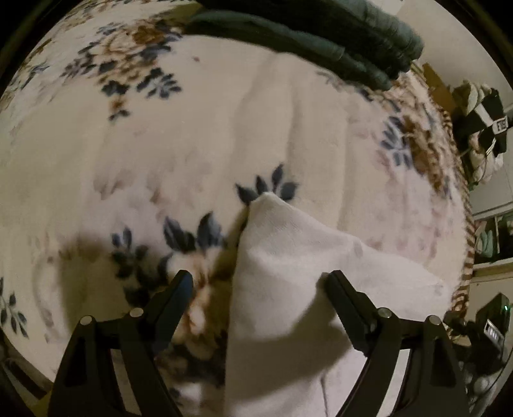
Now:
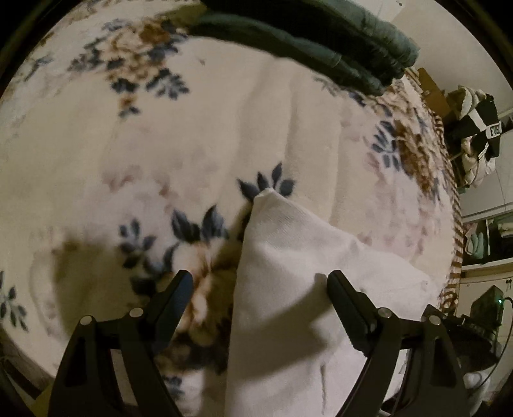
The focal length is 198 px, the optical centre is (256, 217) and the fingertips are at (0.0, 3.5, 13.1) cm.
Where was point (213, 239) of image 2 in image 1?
[209, 248]
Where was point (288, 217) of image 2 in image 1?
[284, 221]
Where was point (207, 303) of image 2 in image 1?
[204, 315]
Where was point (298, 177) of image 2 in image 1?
[301, 179]
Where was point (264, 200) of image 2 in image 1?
[260, 204]
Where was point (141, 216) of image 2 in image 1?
[133, 225]
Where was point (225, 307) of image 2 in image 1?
[224, 319]
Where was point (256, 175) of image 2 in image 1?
[255, 179]
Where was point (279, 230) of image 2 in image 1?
[275, 234]
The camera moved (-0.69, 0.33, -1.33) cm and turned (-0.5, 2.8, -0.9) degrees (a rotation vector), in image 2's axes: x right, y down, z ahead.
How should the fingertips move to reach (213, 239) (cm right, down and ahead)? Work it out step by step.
Match in image 1: (209, 248)
Lens distortion: small
Without the rotation = (209, 248) rotated by (0.5, -2.8, 0.9) degrees = (198, 246)
Shift in x = 198 - 213 = -15 px
Pixels from centre = 198 - 256 = -58 px
Depth = (focal length * move right - pixels from centre * move ahead) / shift = (198 * (-0.69) - (-58) * (-1.33)) / (-15) = (-136.62 - 77.14) / (-15) = -213.76 / (-15) = 14.3 cm
Right of the camera = (x - centre x) * depth / focal length = (213 - 256) * 14.3 / 198 = -3.1 cm
Down from the camera = (y - centre y) * depth / focal length = (239 - 217) * 14.3 / 198 = 1.6 cm
Offset = (right, down, depth) - fingertips = (-3.1, 1.6, 14.3) - (0.0, 3.5, 13.1) = (-3.1, -1.9, 1.2) cm
Would closing now pinch that exact spot? no
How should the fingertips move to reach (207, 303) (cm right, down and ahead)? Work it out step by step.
Match in image 1: (204, 315)
Lens distortion: significant, but it mostly cancels in the depth
Without the rotation = (204, 315) rotated by (0.5, -2.8, 0.9) degrees = (192, 313)
Shift in x = 192 - 207 = -15 px
Pixels from centre = 192 - 256 = -64 px
Depth = (focal length * move right - pixels from centre * move ahead) / shift = (198 * (-0.69) - (-64) * (-1.33)) / (-15) = (-136.62 - 85.12) / (-15) = -221.74 / (-15) = 14.8 cm
Right of the camera ≈ -4.0 cm
Down from the camera ≈ 7.1 cm
Offset = (right, down, depth) - fingertips = (-4.0, 7.1, 14.8) - (0.0, 3.5, 13.1) = (-4.0, 3.6, 1.7) cm
Would closing now pinch that exact spot? no
